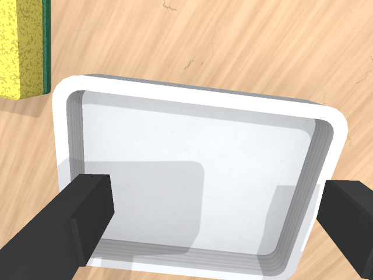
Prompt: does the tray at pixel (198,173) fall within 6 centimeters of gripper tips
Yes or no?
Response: Yes

